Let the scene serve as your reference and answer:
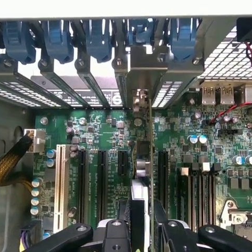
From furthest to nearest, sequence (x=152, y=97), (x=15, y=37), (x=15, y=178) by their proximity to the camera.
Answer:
(x=15, y=178), (x=152, y=97), (x=15, y=37)

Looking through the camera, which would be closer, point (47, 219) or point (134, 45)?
point (134, 45)

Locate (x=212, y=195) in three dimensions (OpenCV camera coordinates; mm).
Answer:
(86, 70, 205)

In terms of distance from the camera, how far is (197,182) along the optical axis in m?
0.203

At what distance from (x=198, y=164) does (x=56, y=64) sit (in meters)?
0.152

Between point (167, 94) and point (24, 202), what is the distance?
0.180 metres

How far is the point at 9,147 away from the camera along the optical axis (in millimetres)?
189

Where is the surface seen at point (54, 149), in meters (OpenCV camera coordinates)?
(-0.075, 0.025, 0.216)

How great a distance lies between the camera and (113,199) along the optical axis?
21.1cm

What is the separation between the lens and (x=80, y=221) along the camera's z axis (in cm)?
20.8

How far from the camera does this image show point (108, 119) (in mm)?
220

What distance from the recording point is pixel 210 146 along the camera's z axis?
213mm

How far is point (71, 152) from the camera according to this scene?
0.209 meters

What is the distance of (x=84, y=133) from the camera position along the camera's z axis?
21.9cm

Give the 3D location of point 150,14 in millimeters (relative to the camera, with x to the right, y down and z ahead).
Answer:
(8, -38, 70)

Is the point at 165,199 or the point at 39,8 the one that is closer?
the point at 39,8

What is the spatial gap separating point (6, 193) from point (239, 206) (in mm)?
224

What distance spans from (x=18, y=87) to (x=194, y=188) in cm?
17.7

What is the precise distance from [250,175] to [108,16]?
20.9 cm

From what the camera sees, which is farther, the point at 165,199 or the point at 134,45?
the point at 165,199

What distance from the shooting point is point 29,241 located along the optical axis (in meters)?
0.185

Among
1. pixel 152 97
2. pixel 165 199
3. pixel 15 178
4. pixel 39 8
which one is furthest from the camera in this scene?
pixel 165 199

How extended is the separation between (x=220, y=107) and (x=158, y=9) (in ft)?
0.556
